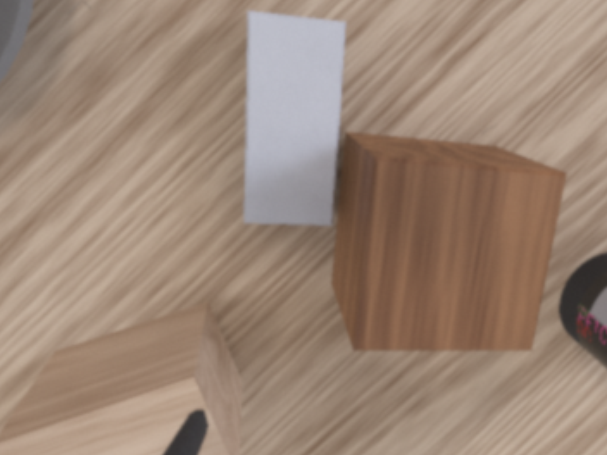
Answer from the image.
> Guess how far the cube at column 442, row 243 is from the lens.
Depth: 0.168 meters.
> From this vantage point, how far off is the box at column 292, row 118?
0.190 meters or so.
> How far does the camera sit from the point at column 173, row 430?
I'd say 0.180 meters.
